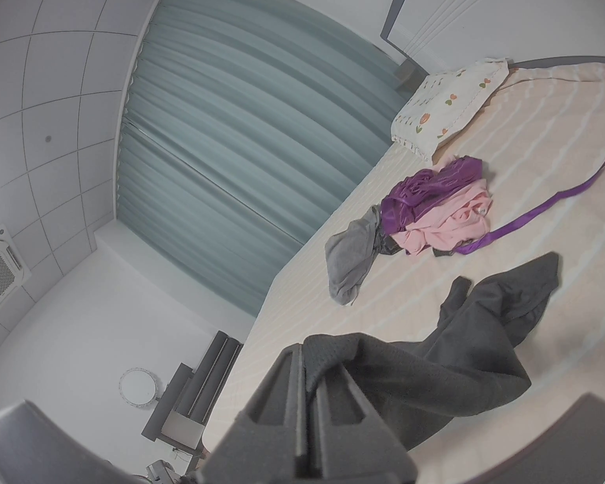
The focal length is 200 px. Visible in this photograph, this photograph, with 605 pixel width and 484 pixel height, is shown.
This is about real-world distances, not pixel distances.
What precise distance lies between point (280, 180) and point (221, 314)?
2.11 meters

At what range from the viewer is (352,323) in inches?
19.10

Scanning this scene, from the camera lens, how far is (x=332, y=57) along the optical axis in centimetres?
111.9

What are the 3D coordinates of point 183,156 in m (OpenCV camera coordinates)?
(-1.184, -0.848, 1.755)

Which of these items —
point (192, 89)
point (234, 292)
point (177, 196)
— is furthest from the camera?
point (234, 292)

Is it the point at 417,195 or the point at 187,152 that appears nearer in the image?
the point at 417,195

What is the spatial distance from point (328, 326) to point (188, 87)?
2104 millimetres

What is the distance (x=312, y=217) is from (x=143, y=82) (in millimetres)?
2230

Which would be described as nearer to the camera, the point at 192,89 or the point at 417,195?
the point at 417,195

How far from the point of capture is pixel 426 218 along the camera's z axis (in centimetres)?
36.9

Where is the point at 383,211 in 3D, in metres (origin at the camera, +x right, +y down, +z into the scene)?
(0.194, -0.072, 0.466)

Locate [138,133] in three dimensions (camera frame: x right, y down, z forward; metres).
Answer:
(-1.797, -1.195, 1.683)

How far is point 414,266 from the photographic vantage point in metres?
0.41

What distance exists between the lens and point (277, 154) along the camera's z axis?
159.5 cm

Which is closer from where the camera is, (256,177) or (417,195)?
(417,195)

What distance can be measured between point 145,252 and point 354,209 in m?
3.01

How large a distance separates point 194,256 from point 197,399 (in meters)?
1.80

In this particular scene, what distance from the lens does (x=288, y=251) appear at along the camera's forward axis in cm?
212.6

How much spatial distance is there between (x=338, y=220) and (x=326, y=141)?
0.70m

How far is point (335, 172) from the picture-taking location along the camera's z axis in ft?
5.20

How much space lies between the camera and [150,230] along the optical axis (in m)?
2.46

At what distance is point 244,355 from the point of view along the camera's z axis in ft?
3.78

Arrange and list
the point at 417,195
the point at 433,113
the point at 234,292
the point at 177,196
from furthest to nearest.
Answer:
the point at 234,292, the point at 177,196, the point at 433,113, the point at 417,195
